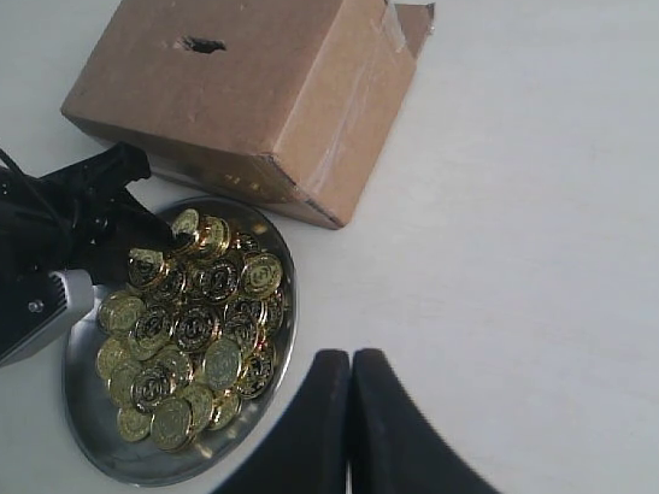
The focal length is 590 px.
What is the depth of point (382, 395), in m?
0.096
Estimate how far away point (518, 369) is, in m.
0.333
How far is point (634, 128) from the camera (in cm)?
36.1
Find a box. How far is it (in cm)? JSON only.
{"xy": [257, 77], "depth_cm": 35.2}
